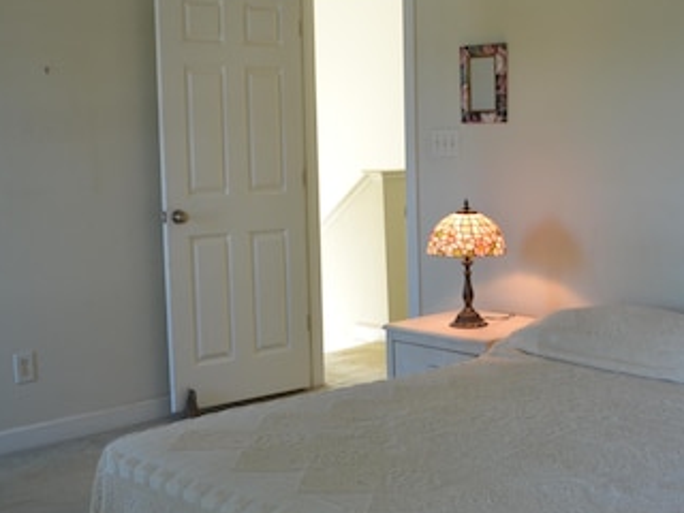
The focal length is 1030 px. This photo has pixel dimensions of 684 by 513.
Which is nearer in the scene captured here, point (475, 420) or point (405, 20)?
point (475, 420)

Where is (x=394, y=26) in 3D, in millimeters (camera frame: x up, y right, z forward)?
(1433, 329, 6450)

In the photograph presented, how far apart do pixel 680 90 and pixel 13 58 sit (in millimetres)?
2601

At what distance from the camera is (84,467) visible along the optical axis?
4079mm

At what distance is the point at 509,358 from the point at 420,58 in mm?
1570

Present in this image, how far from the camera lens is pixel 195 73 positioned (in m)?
4.58

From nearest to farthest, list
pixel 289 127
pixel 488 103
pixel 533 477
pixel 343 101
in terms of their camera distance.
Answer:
pixel 533 477 → pixel 488 103 → pixel 289 127 → pixel 343 101

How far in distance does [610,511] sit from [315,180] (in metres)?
3.29

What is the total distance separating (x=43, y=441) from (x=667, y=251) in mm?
2646

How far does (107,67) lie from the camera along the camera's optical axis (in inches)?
178

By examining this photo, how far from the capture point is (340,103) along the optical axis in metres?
6.81

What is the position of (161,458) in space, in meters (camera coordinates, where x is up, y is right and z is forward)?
(-0.45, -0.40, 2.36)

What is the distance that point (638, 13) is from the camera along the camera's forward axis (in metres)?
3.47

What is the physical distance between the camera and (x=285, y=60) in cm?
483

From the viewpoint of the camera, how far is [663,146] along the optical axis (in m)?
3.43

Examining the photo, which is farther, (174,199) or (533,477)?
(174,199)

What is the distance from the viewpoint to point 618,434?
237 centimetres

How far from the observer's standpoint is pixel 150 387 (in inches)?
187

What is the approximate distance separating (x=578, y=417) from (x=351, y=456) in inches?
24.1

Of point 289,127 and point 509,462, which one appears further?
point 289,127

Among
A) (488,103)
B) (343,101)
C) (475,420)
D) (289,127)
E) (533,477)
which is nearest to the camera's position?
(533,477)

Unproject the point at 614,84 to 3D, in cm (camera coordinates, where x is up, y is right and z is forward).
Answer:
(61, 96, 357)

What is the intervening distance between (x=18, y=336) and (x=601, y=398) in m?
2.60
